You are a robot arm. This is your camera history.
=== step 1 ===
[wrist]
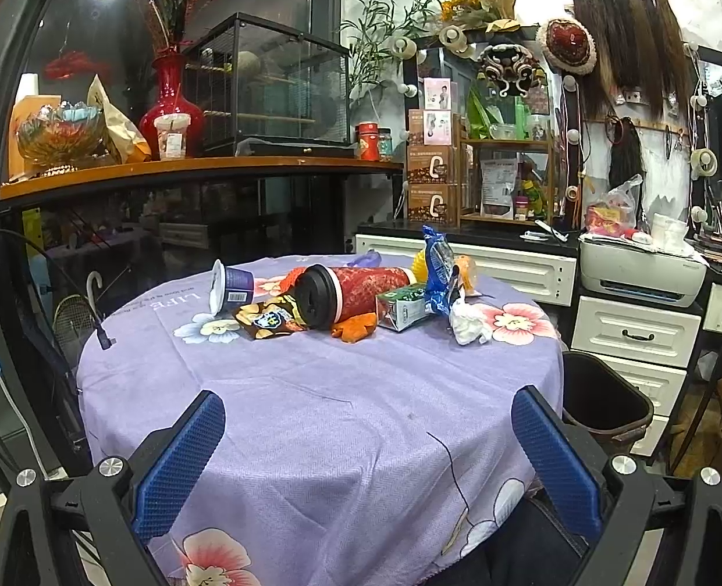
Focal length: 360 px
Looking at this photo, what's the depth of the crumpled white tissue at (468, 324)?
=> From the viewpoint of this photo, the crumpled white tissue at (468, 324) is 42.2 centimetres away.
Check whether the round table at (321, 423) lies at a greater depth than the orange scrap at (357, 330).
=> nope
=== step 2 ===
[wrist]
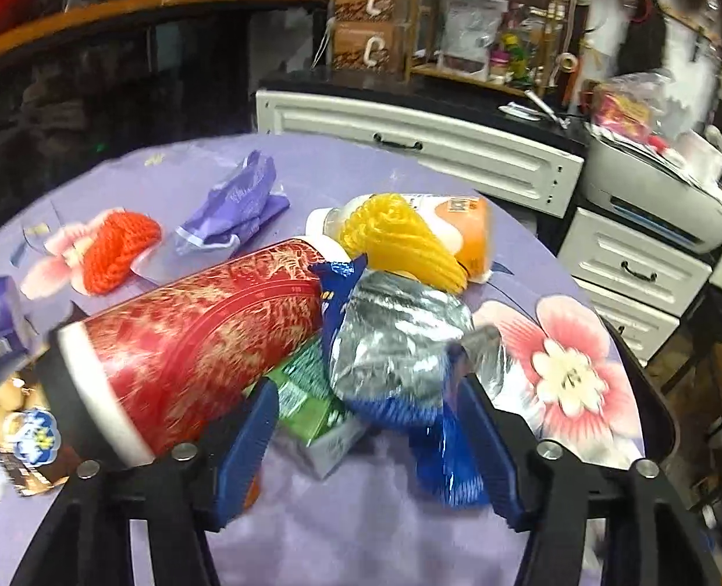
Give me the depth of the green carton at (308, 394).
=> The green carton at (308, 394) lies at roughly 14.9 centimetres from the camera.
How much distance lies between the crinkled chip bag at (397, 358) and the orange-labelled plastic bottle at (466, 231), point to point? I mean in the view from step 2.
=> The estimated distance from the orange-labelled plastic bottle at (466, 231) to the crinkled chip bag at (397, 358) is 12.0 centimetres.
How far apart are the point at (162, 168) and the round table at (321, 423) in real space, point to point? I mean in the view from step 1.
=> The segment joining the point at (162, 168) and the round table at (321, 423) has a length of 69.1 centimetres.
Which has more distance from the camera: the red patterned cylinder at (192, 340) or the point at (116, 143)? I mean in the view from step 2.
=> Of the point at (116, 143) and the red patterned cylinder at (192, 340), the more distant from the viewpoint is the point at (116, 143).
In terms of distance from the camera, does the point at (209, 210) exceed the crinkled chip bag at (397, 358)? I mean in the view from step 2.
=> yep
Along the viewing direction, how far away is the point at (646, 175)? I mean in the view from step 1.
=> The point at (646, 175) sits 98.8 centimetres from the camera.
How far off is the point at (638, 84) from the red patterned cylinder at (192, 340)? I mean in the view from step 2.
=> The straight-line distance between the red patterned cylinder at (192, 340) and the point at (638, 84) is 83.7 centimetres.
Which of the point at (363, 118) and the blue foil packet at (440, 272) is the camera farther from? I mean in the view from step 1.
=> Between the point at (363, 118) and the blue foil packet at (440, 272), the object deeper in the scene is the point at (363, 118).
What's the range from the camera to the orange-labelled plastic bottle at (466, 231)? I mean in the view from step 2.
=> As far as I can tell, the orange-labelled plastic bottle at (466, 231) is 22.0 centimetres from the camera.
